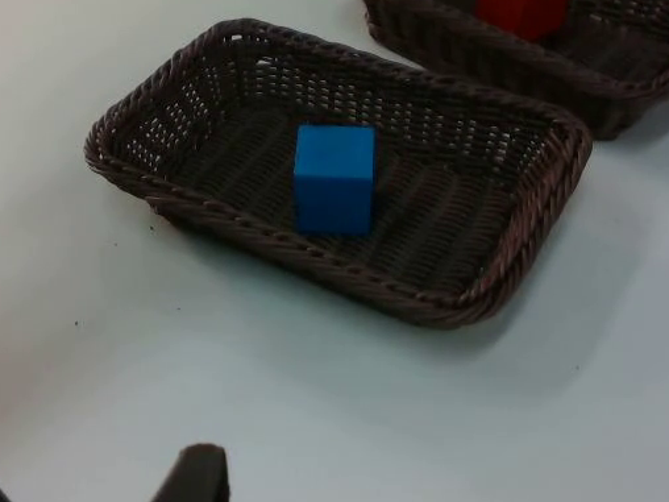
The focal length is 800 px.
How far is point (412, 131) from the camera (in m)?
0.567
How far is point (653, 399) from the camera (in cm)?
44.6
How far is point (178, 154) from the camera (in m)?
0.581
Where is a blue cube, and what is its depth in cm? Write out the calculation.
Location: (335, 179)
Endpoints: (332, 233), (336, 125)
Size in the image = sqrt((336 - 332)**2 + (233 - 125)**2) = 108 px
Actual size ~ 6.9 cm
Distance from the camera = focal length * actual size / size in the image = 800 * 6.9 / 108 = 51.1 cm
